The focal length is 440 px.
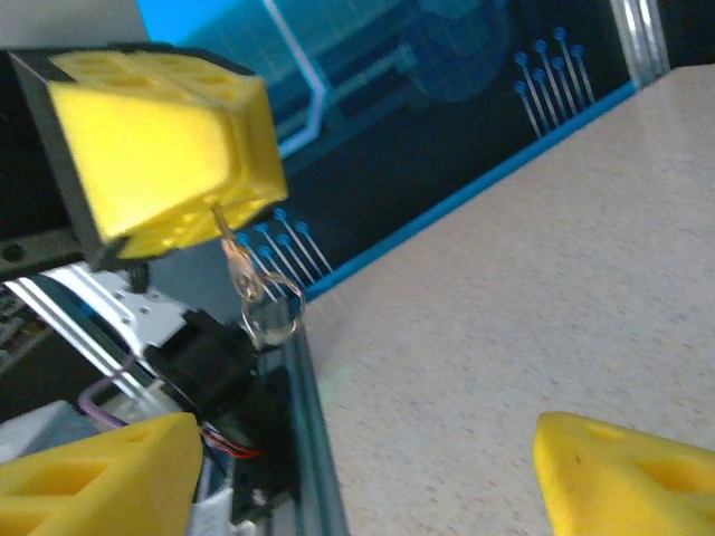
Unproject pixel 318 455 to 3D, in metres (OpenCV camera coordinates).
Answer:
(-0.038, 0.171, 0.409)

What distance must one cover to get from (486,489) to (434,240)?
1.300 feet

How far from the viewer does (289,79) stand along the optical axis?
2.144ft

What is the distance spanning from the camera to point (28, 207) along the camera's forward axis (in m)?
0.131

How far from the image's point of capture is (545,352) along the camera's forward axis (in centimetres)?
36.7

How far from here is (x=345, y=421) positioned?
1.398ft

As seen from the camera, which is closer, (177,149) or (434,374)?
(177,149)

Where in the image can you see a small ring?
(275,321)

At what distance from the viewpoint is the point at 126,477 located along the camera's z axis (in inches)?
2.64

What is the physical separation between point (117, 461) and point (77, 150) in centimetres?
6.4

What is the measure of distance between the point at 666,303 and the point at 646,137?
0.323 m

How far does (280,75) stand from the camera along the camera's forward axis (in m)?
0.648

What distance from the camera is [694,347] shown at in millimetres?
302

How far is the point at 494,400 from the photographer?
13.95 inches

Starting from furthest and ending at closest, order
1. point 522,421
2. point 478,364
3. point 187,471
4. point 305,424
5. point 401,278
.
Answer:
point 401,278
point 305,424
point 478,364
point 522,421
point 187,471

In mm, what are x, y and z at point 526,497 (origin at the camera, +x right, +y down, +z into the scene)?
(108, 145, 279)

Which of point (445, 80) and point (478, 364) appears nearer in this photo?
point (478, 364)

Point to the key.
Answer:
(238, 266)

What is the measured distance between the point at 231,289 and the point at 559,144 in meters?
0.579
